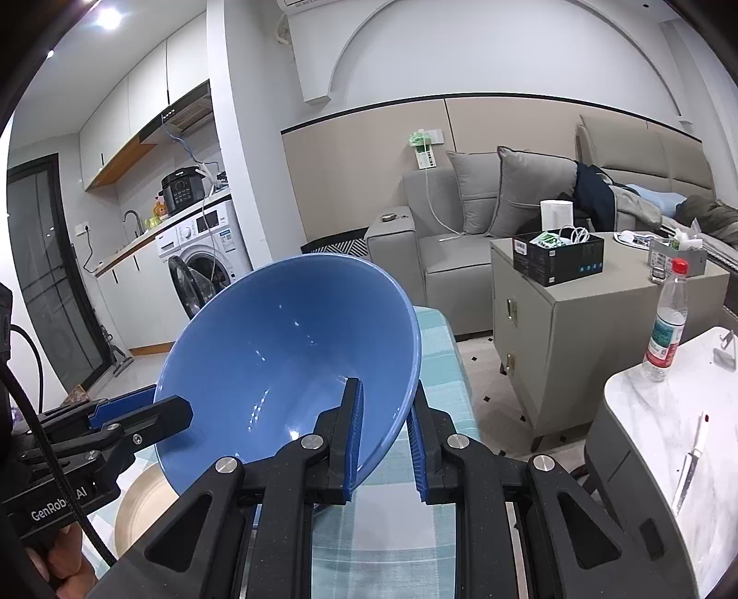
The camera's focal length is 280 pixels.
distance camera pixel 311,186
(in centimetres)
161.4 centimetres
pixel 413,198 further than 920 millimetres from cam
yes
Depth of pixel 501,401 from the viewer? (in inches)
33.5 inches
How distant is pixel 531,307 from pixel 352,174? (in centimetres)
142.8 centimetres
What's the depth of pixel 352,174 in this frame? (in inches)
61.6 inches
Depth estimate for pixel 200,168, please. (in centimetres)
125.6 centimetres
